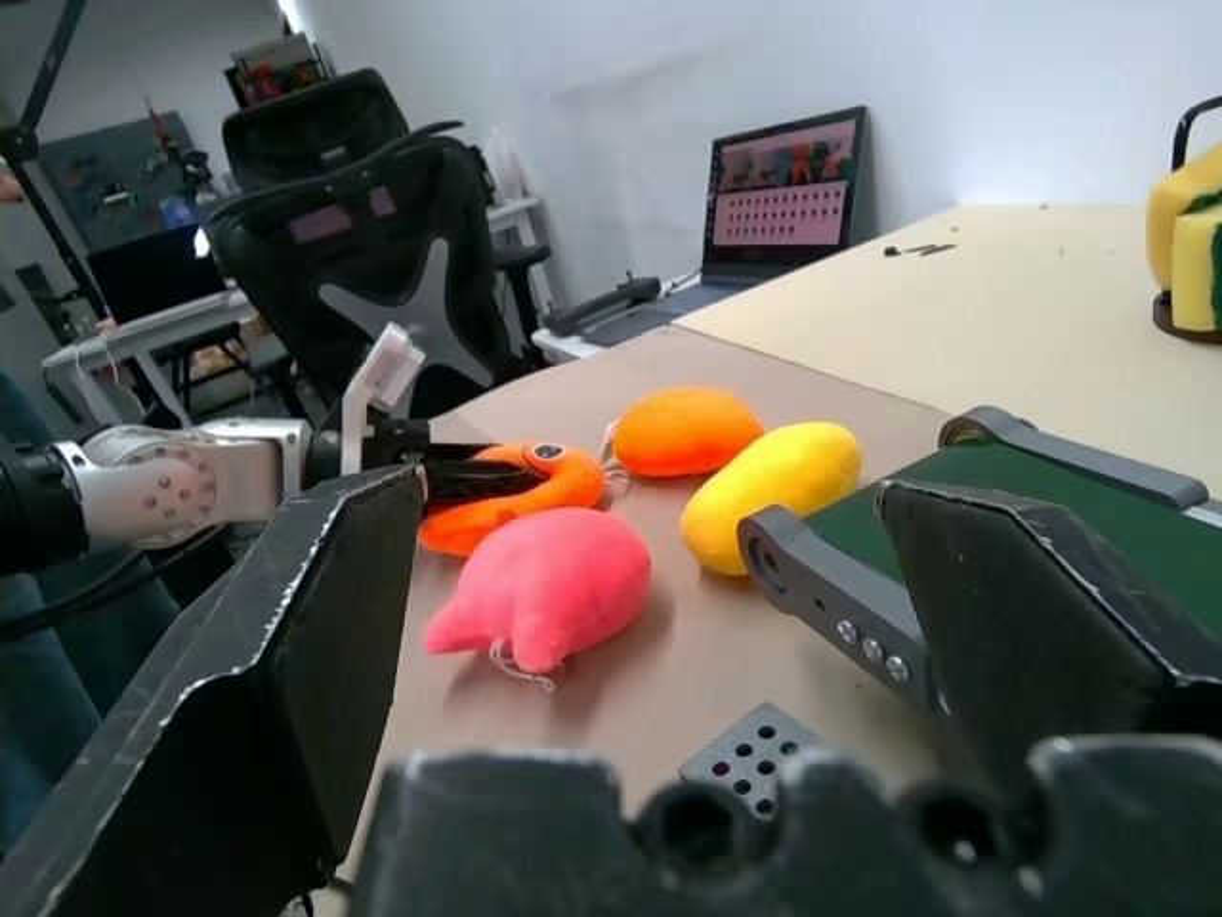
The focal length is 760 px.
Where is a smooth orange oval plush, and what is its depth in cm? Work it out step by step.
Position in the image: (680, 430)
Endpoints: (614, 437), (758, 423)
Span in pixels = sqrt((758 - 614)^2 + (437 - 423)^2) = 145 px
True span: about 8.9 cm
Distance from the camera = focal length * true span / span in pixels = 760 * 8.9 / 145 = 46.6 cm
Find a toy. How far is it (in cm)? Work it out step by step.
Position in the image: (554, 583)
Endpoints: (486, 651), (617, 520)
Span in pixels = sqrt((617 - 486)^2 + (651 - 520)^2) = 185 px
True span: about 8.2 cm
Distance from the camera = focal length * true span / span in pixels = 760 * 8.2 / 185 = 33.7 cm
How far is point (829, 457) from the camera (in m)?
0.36
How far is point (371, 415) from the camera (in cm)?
42.2
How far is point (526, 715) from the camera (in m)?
0.31
